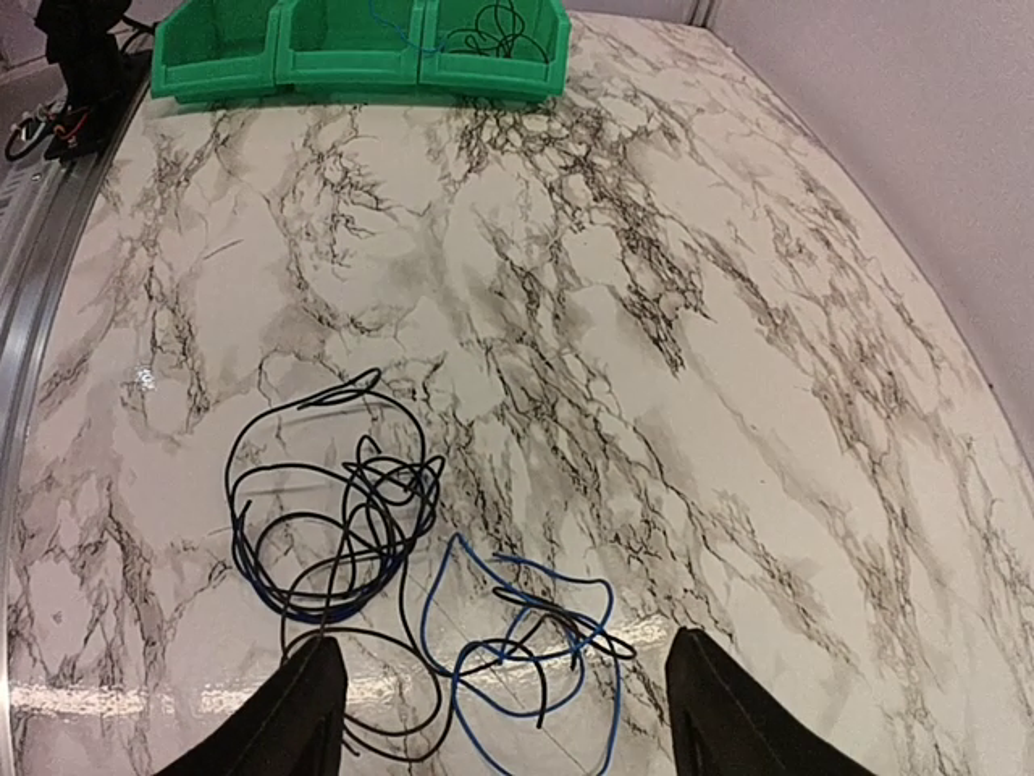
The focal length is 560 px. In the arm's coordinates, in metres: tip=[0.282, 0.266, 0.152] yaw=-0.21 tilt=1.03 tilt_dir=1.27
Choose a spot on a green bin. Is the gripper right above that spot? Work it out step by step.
Green bin: pixel (529, 73)
Going straight down, the gripper lands at: (458, 688)
Offset right in the image ≈ 0.038 m
Offset up in the image ≈ 0.432 m
Image right, in the arm's axes = (cos(yaw), sin(yaw)) = (cos(-0.21), sin(-0.21)) = (0.978, -0.208)
Image up, in the arm's axes = (-sin(yaw), cos(yaw)) = (0.208, 0.978)
Move = offset right * image right + offset up * image up = 0.038 * (0.978, -0.208) + 0.432 * (0.208, 0.978) = (0.127, 0.415) m
Goal = tip + move = (0.282, 0.266) + (0.127, 0.415) = (0.409, 0.681) m
Length of the move = sqrt(0.127^2 + 0.415^2) = 0.434 m
Lined up (within 0.02 m)? 0.434 >= 0.02, so no
